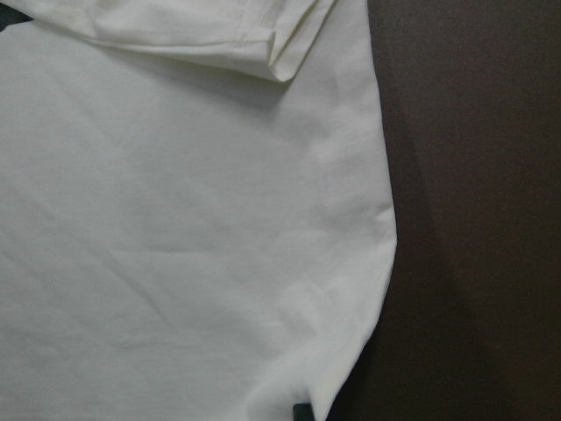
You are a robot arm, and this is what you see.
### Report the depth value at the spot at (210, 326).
approximately 21.0 cm

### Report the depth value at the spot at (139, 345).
approximately 21.7 cm

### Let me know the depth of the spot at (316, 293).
approximately 20.0 cm

